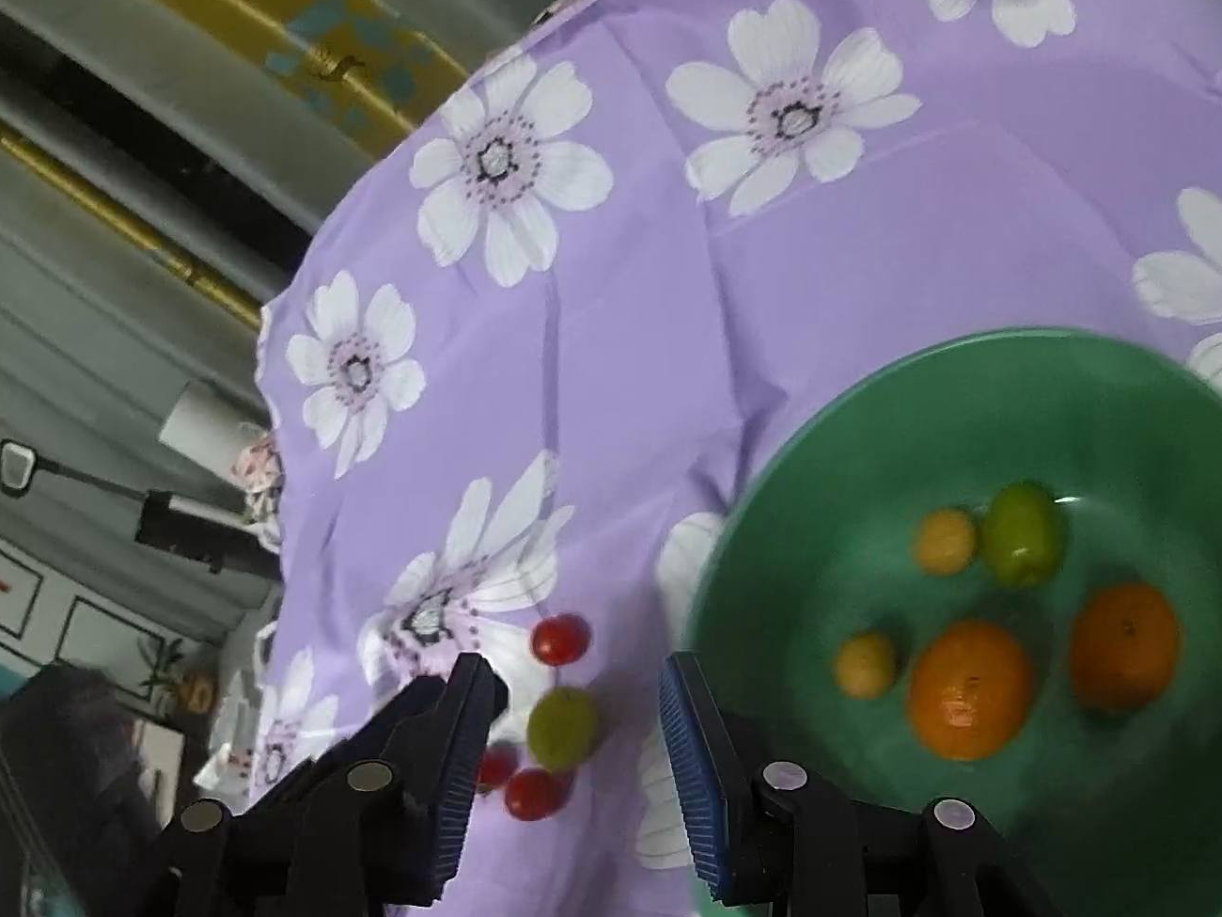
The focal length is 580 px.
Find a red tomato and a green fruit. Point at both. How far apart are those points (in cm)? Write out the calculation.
Red tomato: at (558, 639), depth ~ 30.7 cm
Green fruit: at (1023, 532), depth ~ 15.7 cm
Difference across the image ~ 17.5 cm
Depth difference = 30.7 - 15.7 = 15.0 cm
Distance = sqrt(difference across the image**2 + depth difference**2) = sqrt(17.5**2 + 15.0**2) = 23.0 cm
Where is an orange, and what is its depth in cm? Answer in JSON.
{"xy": [970, 681], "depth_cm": 14.1}
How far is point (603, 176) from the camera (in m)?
0.485
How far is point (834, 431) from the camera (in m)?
0.185
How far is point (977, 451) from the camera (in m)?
0.178
